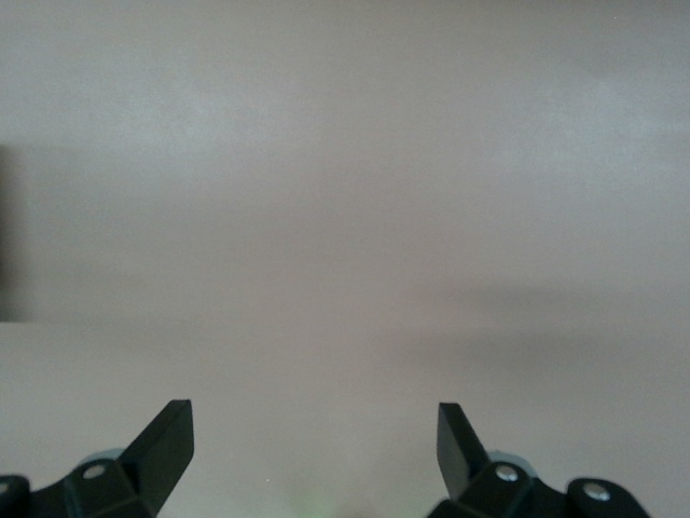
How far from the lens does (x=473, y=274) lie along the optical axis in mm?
584

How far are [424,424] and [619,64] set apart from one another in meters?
0.559

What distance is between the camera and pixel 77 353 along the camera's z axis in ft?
2.010

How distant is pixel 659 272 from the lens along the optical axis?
1.900 ft

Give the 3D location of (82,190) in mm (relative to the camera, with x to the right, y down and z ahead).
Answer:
(-366, -97, 570)

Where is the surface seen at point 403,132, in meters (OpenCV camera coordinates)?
(0.074, -0.170, 0.550)

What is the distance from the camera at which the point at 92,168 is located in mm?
565

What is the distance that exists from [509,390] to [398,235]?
284mm

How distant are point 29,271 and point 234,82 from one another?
1.306 ft

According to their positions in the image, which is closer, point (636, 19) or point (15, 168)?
point (636, 19)

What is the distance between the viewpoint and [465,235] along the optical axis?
57.4 centimetres

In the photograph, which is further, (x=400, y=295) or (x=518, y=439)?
(x=518, y=439)

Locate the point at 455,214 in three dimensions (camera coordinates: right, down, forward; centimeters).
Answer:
(14.7, -6.3, 56.9)

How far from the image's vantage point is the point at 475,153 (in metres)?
0.554

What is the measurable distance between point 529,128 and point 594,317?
0.283 meters

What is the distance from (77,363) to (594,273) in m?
0.762

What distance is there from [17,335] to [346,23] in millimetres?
641

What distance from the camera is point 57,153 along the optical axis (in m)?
0.561

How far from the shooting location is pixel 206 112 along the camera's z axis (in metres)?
0.549

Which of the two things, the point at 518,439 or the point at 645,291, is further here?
the point at 518,439

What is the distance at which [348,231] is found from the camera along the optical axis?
0.575 m
